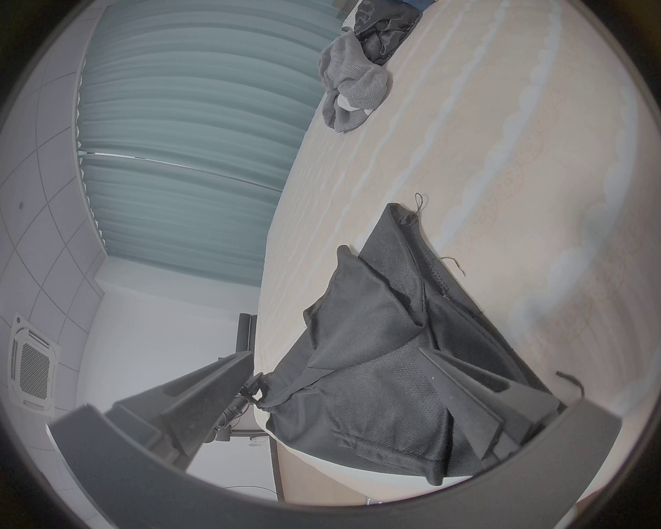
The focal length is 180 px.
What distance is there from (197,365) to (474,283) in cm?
265.2

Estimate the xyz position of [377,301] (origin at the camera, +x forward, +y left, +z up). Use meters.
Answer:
(0.155, -0.042, -0.033)

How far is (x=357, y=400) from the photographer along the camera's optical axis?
0.147 meters

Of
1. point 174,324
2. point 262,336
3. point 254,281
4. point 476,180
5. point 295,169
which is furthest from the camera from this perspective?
point 254,281

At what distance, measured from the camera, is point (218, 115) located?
97.4 centimetres

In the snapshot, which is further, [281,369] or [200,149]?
[200,149]

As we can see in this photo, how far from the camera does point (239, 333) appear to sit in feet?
6.921

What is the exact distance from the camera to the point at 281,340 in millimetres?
460

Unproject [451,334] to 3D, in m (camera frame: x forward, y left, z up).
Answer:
(0.092, -0.075, -0.043)

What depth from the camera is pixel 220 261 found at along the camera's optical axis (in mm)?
2115

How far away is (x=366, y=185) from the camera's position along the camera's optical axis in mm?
222

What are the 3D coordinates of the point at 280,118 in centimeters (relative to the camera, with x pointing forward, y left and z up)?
(110.9, 38.2, 112.8)

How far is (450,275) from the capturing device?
4.21 inches

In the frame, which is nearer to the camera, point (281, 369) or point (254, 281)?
point (281, 369)

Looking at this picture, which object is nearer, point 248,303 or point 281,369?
point 281,369

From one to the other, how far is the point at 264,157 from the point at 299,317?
4.886 feet

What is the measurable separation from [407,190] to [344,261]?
10.5cm

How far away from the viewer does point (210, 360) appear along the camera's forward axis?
1.814 metres

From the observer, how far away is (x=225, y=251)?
2.027m

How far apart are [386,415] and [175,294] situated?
2834 mm

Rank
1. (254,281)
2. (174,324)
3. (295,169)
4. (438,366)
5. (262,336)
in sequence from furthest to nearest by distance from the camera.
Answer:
(254,281), (174,324), (295,169), (262,336), (438,366)

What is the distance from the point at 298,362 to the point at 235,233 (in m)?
1.936

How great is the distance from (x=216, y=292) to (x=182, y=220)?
1.111 m
